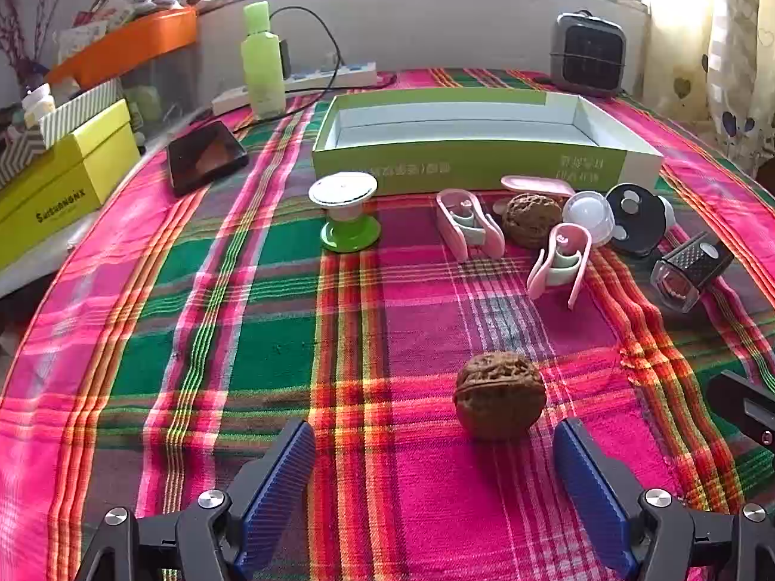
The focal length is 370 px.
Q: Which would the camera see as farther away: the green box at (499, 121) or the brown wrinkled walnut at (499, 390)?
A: The green box
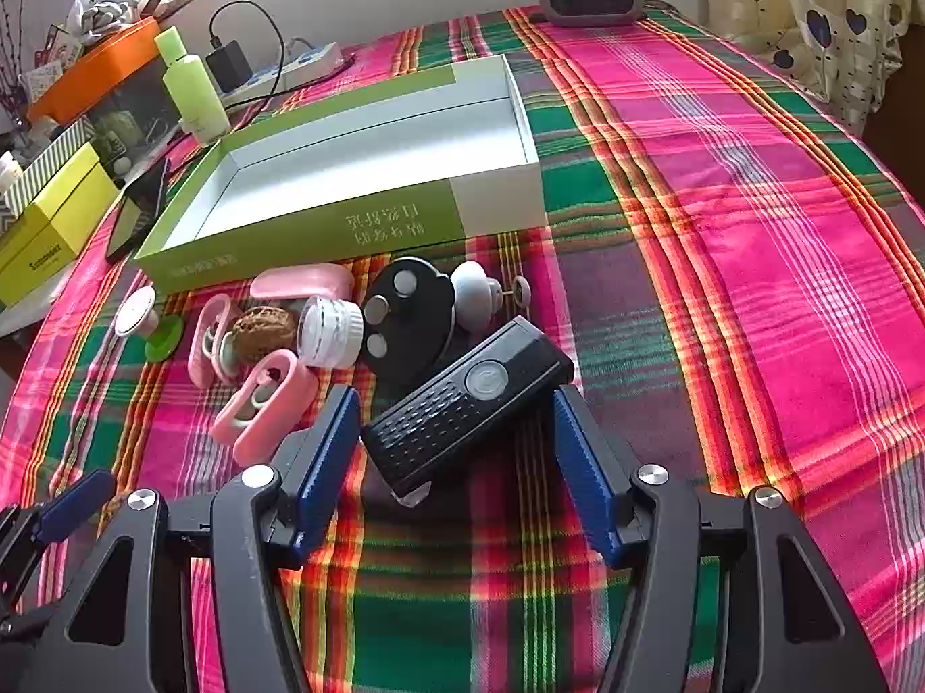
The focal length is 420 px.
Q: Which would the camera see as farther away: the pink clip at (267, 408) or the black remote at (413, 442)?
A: The pink clip
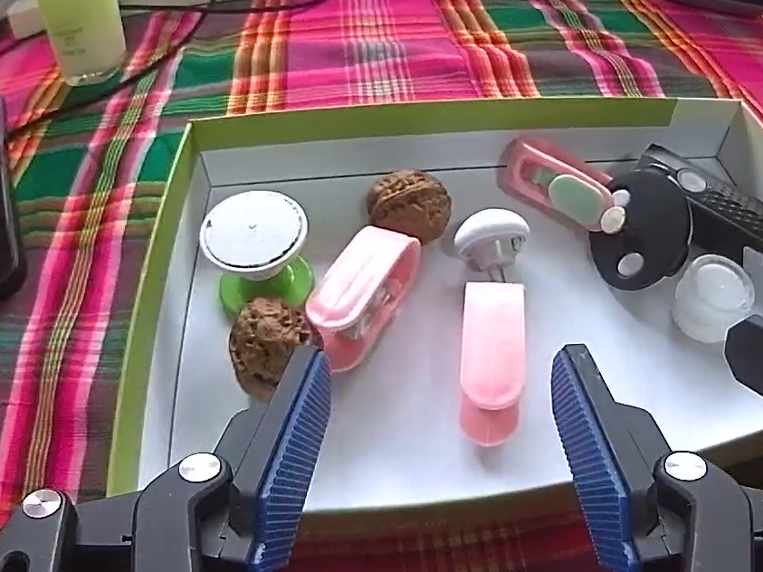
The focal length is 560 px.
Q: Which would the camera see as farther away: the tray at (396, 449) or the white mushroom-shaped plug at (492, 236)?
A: The white mushroom-shaped plug
